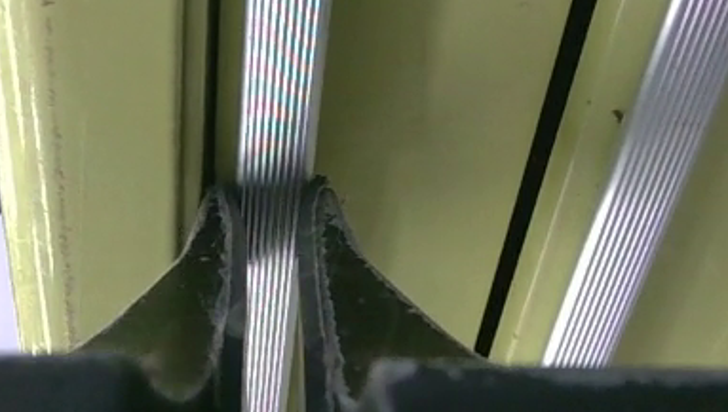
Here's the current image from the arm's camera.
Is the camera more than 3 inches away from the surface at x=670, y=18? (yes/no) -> Yes
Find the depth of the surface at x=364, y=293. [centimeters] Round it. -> Somewhere near 10 centimeters.
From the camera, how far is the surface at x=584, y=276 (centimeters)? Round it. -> It's 16 centimeters away.
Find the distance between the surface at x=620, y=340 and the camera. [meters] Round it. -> Roughly 0.18 meters from the viewpoint.
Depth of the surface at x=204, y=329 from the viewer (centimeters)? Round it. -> It's 8 centimeters away.
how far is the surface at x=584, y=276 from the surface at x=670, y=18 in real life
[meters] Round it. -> Around 0.05 meters.
